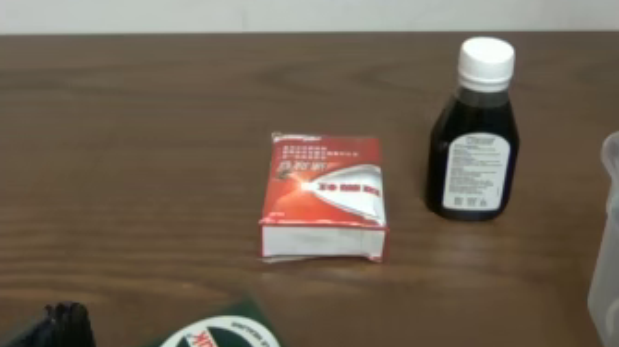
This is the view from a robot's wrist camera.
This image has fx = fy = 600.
Input: how far left-right is the small dark bottle relative to the hand
Answer in centimetres.
Output: right 6.2 centimeters
Input: After a 10 centimeters push forward along its pointing axis, is the end effector still shy of the small dark bottle?
Output: yes
Input: Going 10 centimeters along the direction the fingers point: short of the white cap still?
Output: yes
Input: Say whether the arm needs to shift left or right to align with the white cap.
Output: right
